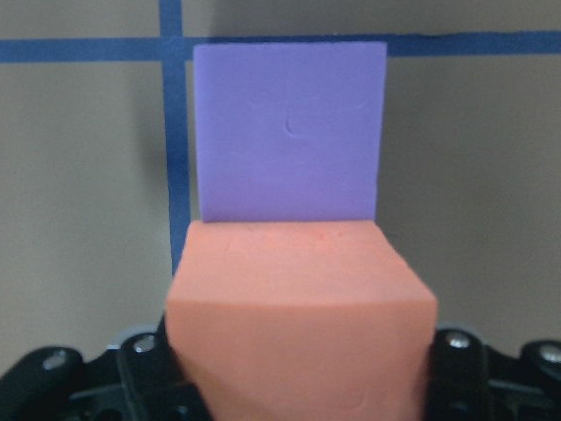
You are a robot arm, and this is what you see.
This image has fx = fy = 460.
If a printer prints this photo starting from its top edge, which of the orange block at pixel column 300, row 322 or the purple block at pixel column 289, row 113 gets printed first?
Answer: the purple block
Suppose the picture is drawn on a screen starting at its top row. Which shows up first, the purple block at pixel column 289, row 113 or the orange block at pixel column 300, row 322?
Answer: the purple block
